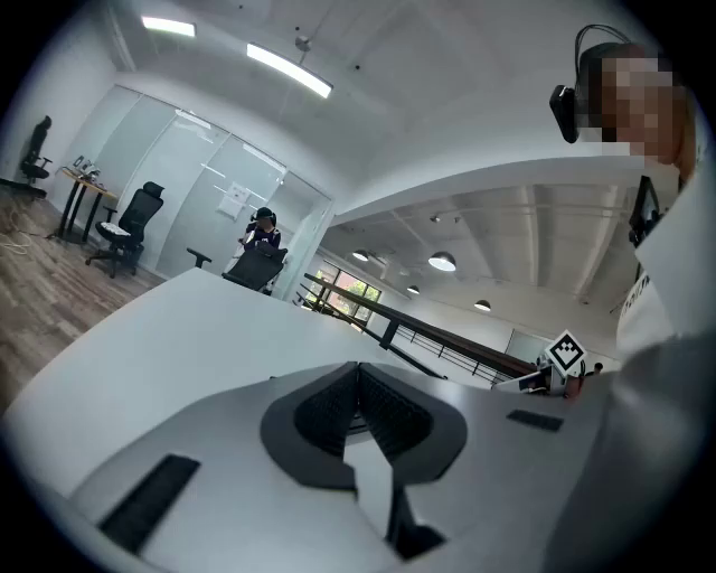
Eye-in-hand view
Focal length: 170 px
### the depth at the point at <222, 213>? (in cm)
Roughly 202.7cm from the viewpoint.

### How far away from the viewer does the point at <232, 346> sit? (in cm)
Its depth is about 32.1cm.

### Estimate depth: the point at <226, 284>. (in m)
Approximately 0.699m.

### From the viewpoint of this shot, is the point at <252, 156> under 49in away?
nope

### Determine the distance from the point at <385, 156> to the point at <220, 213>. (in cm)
approx 290.9cm

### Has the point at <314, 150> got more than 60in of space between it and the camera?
yep

